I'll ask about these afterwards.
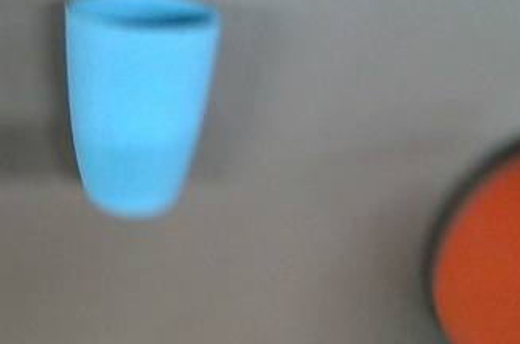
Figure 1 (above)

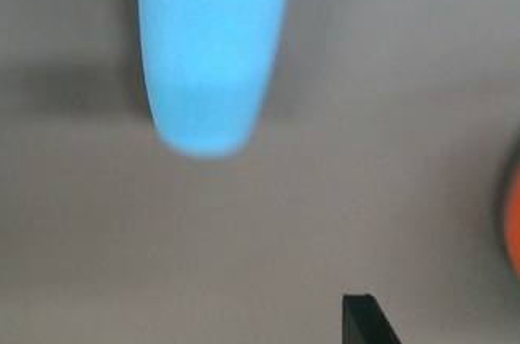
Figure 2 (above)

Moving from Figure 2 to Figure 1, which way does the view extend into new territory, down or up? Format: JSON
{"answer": "up"}
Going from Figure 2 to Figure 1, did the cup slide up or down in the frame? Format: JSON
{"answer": "down"}
